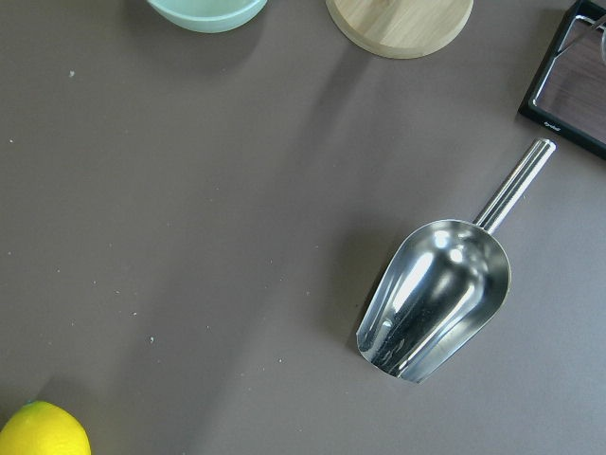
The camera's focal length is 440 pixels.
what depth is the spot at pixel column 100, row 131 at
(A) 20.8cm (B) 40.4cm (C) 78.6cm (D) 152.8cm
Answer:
(B)
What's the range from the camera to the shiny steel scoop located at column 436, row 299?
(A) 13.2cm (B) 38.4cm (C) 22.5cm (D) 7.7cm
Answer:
(B)
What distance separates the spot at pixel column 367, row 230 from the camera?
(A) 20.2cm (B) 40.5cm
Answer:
(B)
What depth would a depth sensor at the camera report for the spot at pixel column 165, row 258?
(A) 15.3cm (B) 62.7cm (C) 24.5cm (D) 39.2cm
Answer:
(D)
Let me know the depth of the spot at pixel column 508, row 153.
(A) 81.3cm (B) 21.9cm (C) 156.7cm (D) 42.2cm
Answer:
(D)
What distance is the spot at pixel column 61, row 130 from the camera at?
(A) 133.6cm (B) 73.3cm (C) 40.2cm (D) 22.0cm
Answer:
(C)
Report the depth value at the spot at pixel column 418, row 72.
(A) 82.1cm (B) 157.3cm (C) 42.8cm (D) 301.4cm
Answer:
(C)
